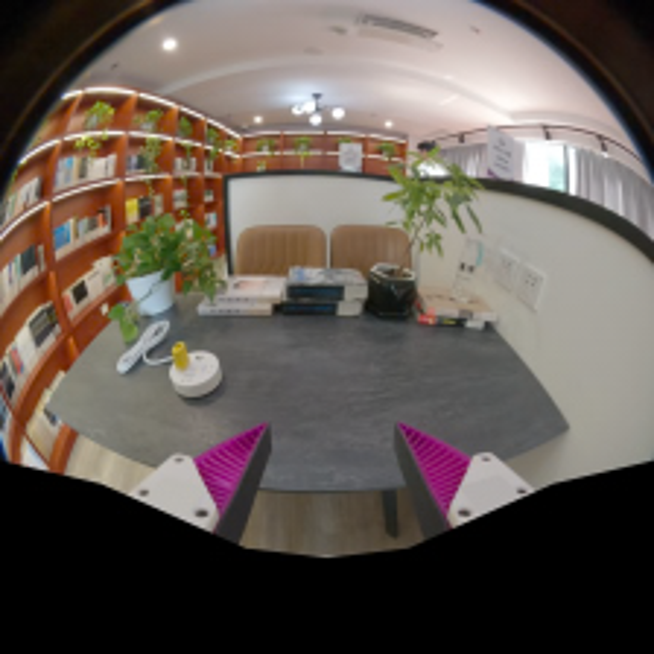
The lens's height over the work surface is 32 cm.
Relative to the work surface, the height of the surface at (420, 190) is 34 cm.
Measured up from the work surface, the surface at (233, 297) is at 4 cm.
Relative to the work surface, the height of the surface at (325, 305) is 3 cm.
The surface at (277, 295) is 5 cm above the work surface.
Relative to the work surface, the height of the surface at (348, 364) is 0 cm.
